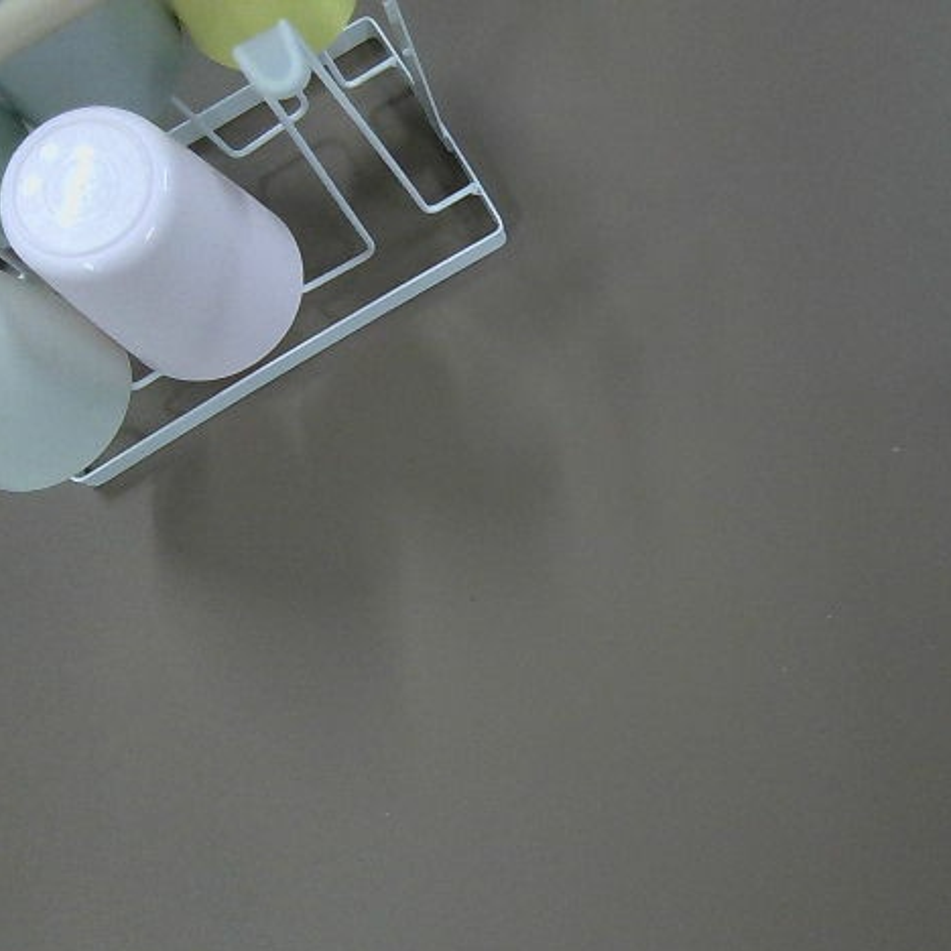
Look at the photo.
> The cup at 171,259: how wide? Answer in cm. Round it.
The cup at 171,259: about 6 centimeters.
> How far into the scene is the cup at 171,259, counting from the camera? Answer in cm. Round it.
The cup at 171,259 sits about 30 centimeters away.
